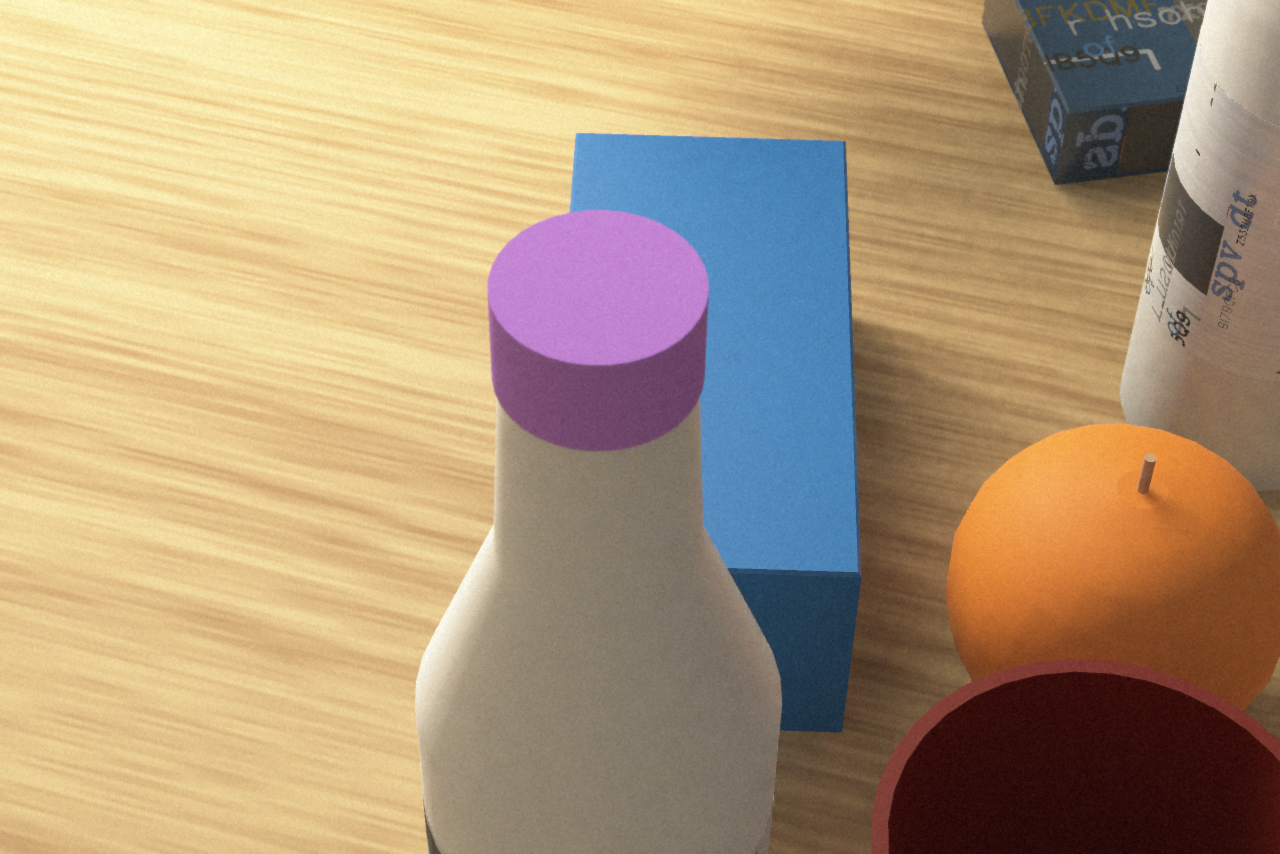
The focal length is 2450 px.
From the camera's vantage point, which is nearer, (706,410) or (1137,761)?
(1137,761)

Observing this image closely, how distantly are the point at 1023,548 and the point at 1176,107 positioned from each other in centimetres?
20.3

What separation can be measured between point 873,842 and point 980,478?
199 mm

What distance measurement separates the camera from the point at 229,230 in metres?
0.67

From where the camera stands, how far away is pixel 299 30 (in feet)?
2.40

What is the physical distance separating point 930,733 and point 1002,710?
0.75 inches

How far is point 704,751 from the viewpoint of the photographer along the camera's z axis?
0.38 meters

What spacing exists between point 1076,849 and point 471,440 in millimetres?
203

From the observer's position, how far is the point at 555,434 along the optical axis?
333 mm

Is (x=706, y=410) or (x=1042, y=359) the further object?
(x=1042, y=359)

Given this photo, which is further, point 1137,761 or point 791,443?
point 791,443

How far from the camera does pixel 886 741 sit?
1.842 feet

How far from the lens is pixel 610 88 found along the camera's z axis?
71.6cm

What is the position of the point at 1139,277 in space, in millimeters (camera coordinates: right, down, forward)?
(136, -41, 665)

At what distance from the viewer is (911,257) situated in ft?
2.20

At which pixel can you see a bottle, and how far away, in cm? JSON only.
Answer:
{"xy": [598, 578], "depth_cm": 35.3}

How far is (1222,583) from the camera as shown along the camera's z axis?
513mm

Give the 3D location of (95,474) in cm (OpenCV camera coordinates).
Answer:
(-13.6, 1.2, 61.3)
